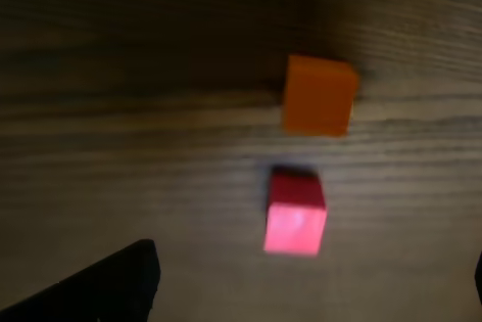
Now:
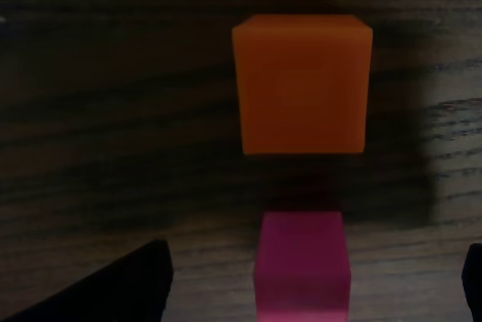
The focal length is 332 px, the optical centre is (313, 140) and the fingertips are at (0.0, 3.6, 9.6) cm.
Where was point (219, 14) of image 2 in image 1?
[275, 50]
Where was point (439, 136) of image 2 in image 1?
[384, 138]
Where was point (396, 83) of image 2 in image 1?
[363, 103]
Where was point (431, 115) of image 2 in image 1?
[381, 125]
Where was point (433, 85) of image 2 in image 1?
[384, 108]
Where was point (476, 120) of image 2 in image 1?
[407, 131]
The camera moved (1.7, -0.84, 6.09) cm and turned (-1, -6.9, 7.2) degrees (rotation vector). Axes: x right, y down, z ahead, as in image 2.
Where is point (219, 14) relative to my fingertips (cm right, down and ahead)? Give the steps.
Match in image 1: (275, 50)
Lens distortion: small
With the camera's turn undone = (275, 50) rotated by (1, 6.9, -7.2) degrees = (304, 48)
Parallax in x = 304 - 219 = 85 px
Pixels from centre = 304 - 313 = -9 px
Depth = (focal length * move right - pixels from centre * move ahead) / parallax = (332 * 1.7 - (-9) * 6.09) / 85 = (564.4 - (-54.81)) / 85 = 619.21 / 85 = 7.3 cm
Right of the camera = (x - centre x) * depth / focal length = (219 - 313) * 7.3 / 332 = -2.1 cm
Down from the camera = (y - centre y) * depth / focal length = (14 - 140) * 7.3 / 332 = -2.8 cm
Offset = (right, down, depth) - fingertips = (-2.1, -2.8, 7.3) - (0.0, 3.6, 9.6) = (-2.1, -6.4, -2.3) cm
Would the fingertips close on that exact spot? no
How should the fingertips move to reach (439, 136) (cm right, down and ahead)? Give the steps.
Match in image 1: (384, 138)
Lens distortion: small
With the camera's turn undone = (384, 138) rotated by (1, 6.9, -7.2) degrees = (426, 120)
Parallax in y = 120 - 136 = -16 px
Pixels from centre = 120 - 140 = -20 px
Depth = (focal length * move down - pixels from centre * move ahead) / parallax = (332 * (-0.84) - (-20) * 6.09) / (-16) = (-278.88 - (-121.8)) / (-16) = -157.08 / (-16) = 9.8 cm
Right of the camera = (x - centre x) * depth / focal length = (439 - 313) * 9.8 / 332 = 3.7 cm
Down from the camera = (y - centre y) * depth / focal length = (136 - 140) * 9.8 / 332 = -0.1 cm
Offset = (right, down, depth) - fingertips = (3.7, -0.1, 9.8) - (0.0, 3.6, 9.6) = (3.7, -3.7, 0.2) cm
Would the fingertips close on that exact spot? no
